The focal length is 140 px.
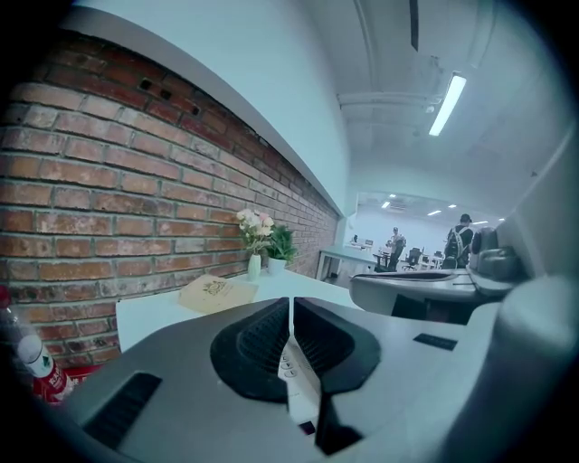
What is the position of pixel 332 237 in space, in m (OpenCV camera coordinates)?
(0.876, 0.100, 2.690)

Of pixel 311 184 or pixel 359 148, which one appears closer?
pixel 311 184

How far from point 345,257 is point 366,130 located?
7.990ft

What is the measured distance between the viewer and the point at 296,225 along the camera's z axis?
1142mm

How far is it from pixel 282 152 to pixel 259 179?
21.2 cm

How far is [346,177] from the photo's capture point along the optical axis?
2554 millimetres

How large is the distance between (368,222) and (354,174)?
1369 mm

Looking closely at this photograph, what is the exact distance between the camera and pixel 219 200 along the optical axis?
1.644 ft

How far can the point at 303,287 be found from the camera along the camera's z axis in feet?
2.093

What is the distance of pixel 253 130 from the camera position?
0.564m

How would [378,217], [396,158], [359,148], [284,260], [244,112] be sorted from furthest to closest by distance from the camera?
[378,217] > [359,148] > [396,158] > [284,260] > [244,112]

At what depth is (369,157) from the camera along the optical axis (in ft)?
8.557

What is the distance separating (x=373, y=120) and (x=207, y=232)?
295.9 cm

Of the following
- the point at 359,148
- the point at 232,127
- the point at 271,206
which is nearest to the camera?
the point at 232,127

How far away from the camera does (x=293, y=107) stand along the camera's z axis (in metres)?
0.570

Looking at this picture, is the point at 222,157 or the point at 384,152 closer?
the point at 222,157

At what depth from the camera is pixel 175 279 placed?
1.240 feet

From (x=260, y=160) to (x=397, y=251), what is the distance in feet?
10.862

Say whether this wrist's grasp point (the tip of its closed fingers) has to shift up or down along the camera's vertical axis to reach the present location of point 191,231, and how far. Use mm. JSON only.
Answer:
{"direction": "up", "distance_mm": 58}

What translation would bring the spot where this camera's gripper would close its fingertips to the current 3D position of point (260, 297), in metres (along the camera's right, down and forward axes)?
(-0.116, 0.192, 0.367)

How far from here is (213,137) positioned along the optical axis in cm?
41.3

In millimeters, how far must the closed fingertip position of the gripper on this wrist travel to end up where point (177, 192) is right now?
475

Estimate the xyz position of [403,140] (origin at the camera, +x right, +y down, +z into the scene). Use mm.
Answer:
(2259, -1827, 1938)

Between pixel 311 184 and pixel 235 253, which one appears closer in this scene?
pixel 235 253

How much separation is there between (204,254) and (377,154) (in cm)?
358.5

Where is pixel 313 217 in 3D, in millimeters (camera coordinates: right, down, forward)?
(269, -165, 1488)

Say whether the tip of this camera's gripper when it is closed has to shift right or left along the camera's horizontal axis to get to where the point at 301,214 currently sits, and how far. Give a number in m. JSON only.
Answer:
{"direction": "right", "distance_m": 0.104}
